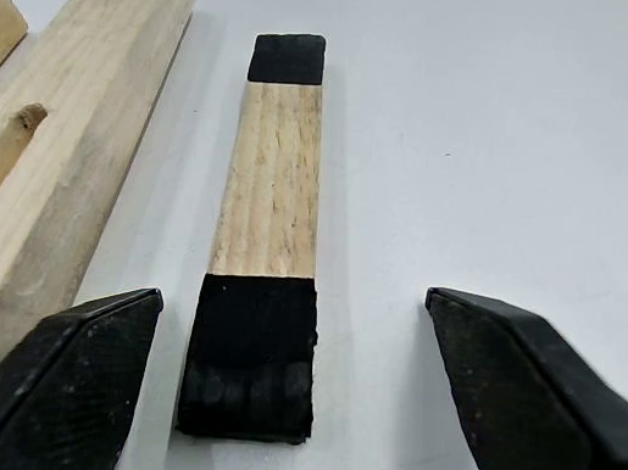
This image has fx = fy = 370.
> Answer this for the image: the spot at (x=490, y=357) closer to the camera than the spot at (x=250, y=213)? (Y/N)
Y
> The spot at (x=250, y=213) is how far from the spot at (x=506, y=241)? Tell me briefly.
The real-world distance between the spot at (x=506, y=241) and the spot at (x=250, y=213) is approximately 0.073 m.
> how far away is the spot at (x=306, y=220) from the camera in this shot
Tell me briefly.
The camera is separated from the spot at (x=306, y=220) by 0.102 m.
